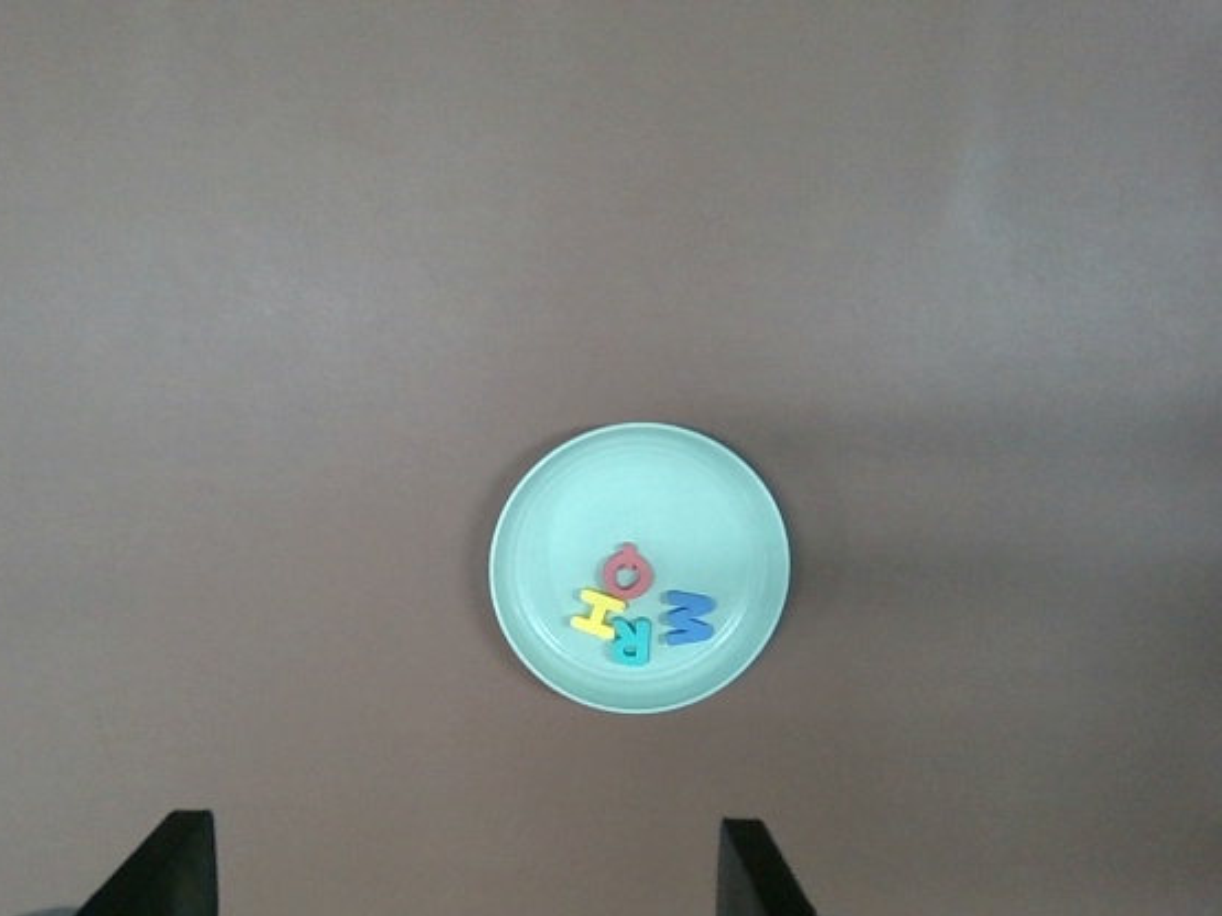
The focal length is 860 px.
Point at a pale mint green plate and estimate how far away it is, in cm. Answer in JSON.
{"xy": [652, 485], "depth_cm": 58.0}
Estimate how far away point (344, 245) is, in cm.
55.7
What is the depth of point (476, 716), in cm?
61.9
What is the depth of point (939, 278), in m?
0.555
